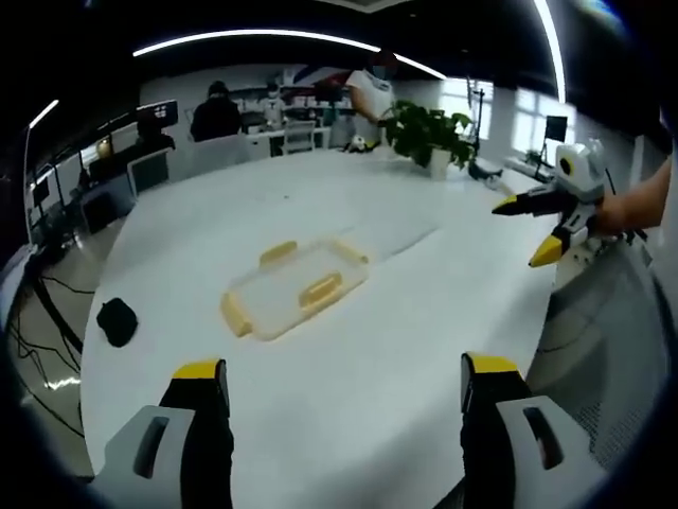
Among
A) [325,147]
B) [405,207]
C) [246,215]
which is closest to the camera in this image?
[246,215]

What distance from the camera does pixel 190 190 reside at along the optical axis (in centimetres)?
65.8

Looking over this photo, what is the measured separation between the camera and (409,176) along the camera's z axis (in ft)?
2.48

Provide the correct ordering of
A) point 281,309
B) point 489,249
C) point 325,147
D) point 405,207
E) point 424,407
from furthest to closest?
1. point 325,147
2. point 405,207
3. point 489,249
4. point 281,309
5. point 424,407

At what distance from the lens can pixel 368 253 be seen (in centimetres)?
35.3

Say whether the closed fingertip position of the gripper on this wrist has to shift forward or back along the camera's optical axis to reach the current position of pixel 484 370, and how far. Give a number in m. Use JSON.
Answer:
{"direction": "back", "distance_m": 0.048}

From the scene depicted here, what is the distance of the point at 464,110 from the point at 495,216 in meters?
5.17

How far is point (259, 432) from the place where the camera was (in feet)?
0.45

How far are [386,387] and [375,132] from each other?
5.103 ft

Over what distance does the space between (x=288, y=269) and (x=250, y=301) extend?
76mm

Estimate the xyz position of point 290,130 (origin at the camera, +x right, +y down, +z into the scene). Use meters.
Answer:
(-0.708, -1.654, 2.592)

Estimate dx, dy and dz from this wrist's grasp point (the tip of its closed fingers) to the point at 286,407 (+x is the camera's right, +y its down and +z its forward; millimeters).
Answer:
(-48, 83, 36)

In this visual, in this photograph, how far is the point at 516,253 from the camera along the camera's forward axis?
36.4 cm

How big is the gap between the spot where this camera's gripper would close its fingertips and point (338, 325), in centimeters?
11.9

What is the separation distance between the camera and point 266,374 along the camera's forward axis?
7.31 inches

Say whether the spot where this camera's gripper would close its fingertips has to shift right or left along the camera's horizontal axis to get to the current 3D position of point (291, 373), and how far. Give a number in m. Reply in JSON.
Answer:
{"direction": "left", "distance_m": 0.047}

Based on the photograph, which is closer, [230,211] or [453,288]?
[453,288]

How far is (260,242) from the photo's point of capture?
374 mm

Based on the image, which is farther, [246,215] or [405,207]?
[405,207]

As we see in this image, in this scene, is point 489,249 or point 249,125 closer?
point 489,249

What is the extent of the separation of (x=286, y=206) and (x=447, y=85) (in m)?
5.82

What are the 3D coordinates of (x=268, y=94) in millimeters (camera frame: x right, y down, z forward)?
(-1447, -3076, 3309)

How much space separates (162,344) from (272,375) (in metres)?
0.15

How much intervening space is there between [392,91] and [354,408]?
6.409 feet

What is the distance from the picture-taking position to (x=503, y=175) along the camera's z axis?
41.58 inches

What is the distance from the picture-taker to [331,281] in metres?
0.25

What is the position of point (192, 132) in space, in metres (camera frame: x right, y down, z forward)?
(-1.516, -1.236, 1.605)
